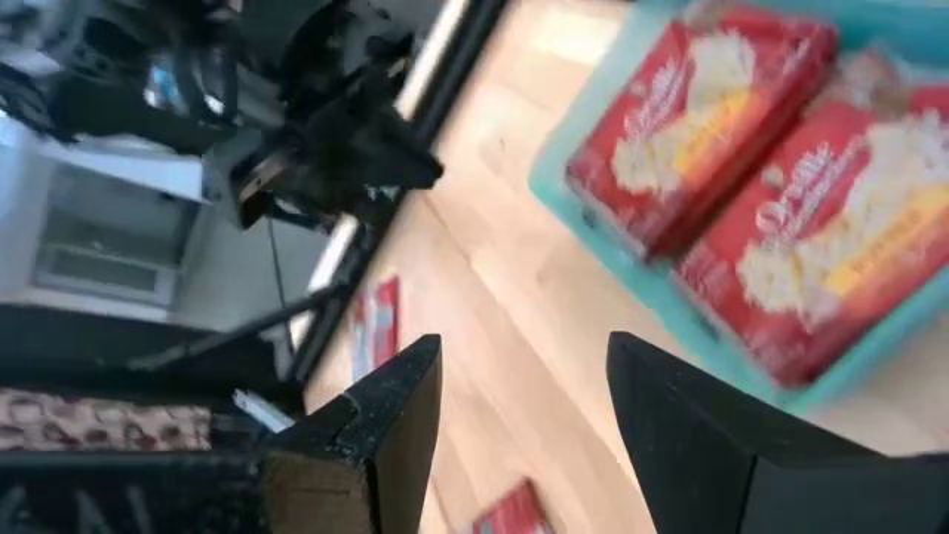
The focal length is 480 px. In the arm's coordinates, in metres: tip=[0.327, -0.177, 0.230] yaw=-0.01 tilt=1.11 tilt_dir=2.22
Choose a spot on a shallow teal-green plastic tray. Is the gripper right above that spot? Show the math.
Shallow teal-green plastic tray: at (900, 24)
Where the gripper would land: (825, 420)
Offset right in the image ≈ 0.081 m
Offset up in the image ≈ 0.181 m
Image right, in the arm's axes = (cos(yaw), sin(yaw)) = (cos(-0.01), sin(-0.01)) = (1.000, -0.010)
Image up, in the arm's axes = (-sin(yaw), cos(yaw)) = (0.010, 1.000)
Move = offset right · image right + offset up · image up = 0.081 · (1.000, -0.010) + 0.181 · (0.010, 1.000) = (0.083, 0.180) m
New position = tip + move = (0.327, -0.177) + (0.083, 0.180) = (0.410, 0.003) m
Distance to move = √(0.083² + 0.180²) = 0.198 m
Lined up (within 0.02 m)? 0.198 ≥ 0.02, so no
